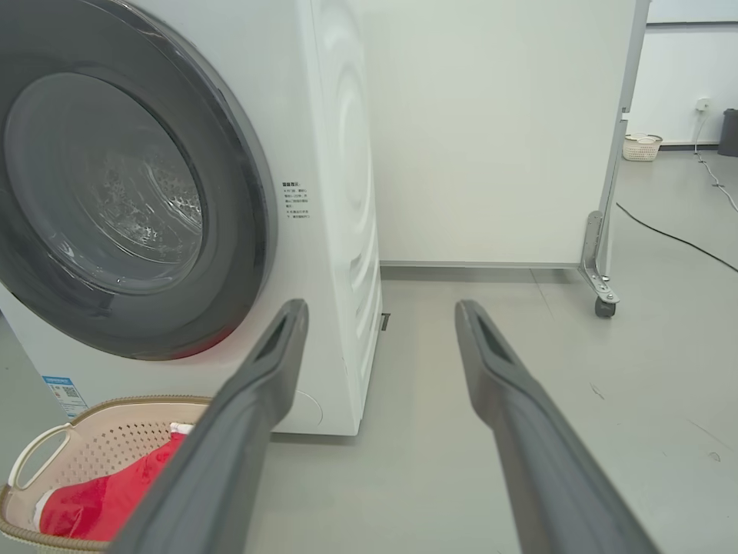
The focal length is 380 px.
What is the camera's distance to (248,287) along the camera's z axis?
1.541 ft

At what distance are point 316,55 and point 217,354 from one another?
1.394 ft

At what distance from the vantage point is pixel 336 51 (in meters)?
0.506

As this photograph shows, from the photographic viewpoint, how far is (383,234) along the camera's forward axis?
43.26 inches

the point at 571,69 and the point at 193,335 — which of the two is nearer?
the point at 193,335

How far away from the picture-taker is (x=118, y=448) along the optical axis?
59.2 centimetres

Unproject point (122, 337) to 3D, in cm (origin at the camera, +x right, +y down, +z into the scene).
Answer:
(-35.6, 8.6, 53.7)

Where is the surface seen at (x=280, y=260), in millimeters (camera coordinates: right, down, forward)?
(-115, -22, 492)

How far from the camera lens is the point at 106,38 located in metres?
0.369

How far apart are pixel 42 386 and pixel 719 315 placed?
1.653m

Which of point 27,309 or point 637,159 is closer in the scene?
point 27,309

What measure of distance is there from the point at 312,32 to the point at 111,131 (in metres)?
0.279

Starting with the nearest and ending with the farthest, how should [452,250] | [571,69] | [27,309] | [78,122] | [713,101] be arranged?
[78,122] < [27,309] < [571,69] < [452,250] < [713,101]

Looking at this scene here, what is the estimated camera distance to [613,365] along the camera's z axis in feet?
2.636

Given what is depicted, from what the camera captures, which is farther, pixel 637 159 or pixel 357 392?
pixel 637 159

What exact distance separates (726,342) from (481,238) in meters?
0.610

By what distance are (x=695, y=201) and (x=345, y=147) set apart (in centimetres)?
190.1

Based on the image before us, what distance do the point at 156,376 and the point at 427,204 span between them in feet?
2.477

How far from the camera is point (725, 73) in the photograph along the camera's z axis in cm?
243.2

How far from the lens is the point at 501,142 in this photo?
0.938 metres

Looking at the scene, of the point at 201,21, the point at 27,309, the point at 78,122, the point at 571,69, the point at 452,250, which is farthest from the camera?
the point at 452,250

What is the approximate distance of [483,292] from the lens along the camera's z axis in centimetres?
111.9

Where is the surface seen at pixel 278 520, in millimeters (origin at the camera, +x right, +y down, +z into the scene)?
(-135, 361, 537)
